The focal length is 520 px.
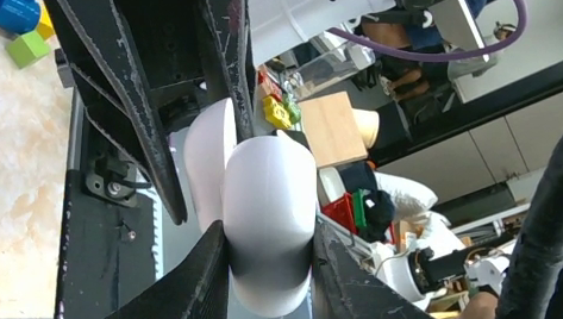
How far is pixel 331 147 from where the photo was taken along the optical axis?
2856mm

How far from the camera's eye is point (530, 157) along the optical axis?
454.5cm

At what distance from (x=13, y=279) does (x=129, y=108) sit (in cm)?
32.4

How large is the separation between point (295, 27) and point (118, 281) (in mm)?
300

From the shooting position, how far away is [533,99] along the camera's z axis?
4.181 m

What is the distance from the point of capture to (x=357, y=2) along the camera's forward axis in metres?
0.461

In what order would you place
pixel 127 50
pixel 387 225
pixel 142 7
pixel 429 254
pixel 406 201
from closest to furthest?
1. pixel 127 50
2. pixel 142 7
3. pixel 429 254
4. pixel 387 225
5. pixel 406 201

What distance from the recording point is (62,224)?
1.580 feet

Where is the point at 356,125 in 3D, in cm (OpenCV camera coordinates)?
(43.0, -19.4, 297.8)

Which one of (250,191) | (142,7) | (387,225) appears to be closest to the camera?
(250,191)

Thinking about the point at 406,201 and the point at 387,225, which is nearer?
the point at 387,225

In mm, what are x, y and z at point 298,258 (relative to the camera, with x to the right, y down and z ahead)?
(4, 25, 129)

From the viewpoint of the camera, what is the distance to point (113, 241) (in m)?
0.521

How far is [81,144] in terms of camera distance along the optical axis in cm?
53.8

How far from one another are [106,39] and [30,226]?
0.348 m

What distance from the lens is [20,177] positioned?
45.8 cm

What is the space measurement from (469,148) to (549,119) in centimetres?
67.6

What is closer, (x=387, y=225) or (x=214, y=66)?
(x=214, y=66)

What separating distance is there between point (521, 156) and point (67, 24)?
4.860 m

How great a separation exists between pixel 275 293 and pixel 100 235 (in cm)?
42.0

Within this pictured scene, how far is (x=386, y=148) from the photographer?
4371 millimetres

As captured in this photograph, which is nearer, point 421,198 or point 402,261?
point 402,261

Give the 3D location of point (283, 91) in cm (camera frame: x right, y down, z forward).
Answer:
(0.5, -14.7, 111.7)
